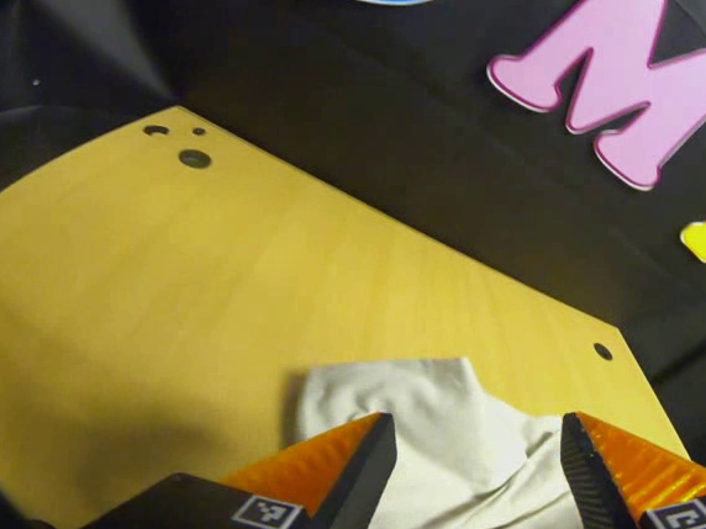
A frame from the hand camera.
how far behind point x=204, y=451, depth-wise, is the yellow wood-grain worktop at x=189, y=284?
Subtracting the depth of point x=204, y=451 from that of the yellow wood-grain worktop at x=189, y=284 gives 5.6 in.

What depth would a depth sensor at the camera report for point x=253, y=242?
Point x=253, y=242 appears at a camera distance of 20.8 in.

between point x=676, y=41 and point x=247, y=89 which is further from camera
In terms of distance to the camera, between point x=676, y=41 and point x=247, y=89 the larger belongs to point x=247, y=89.

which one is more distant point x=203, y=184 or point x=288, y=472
Of point x=203, y=184 and point x=288, y=472, the one farther from the camera is point x=203, y=184.

